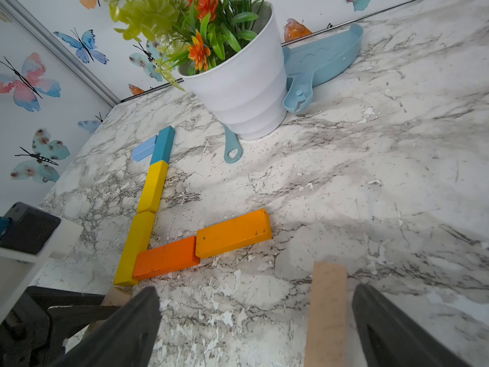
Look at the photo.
1. distance left right from fingers to the teal block at 162,144? Answer in meters. Return JSON. Count left as positive.
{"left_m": 0.171}
2. Is the paler orange block at 233,233 beyond where the jaws end up after a 0.15m advance along their pointing direction? Return JSON.
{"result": false}
3. What's the remaining forward stroke to the teal block at 162,144? Answer in meters. Return JSON.
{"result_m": 0.311}
4. Please check if the fingers are aligned to the paler orange block at 233,233 within 0.03m. Return JSON.
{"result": false}
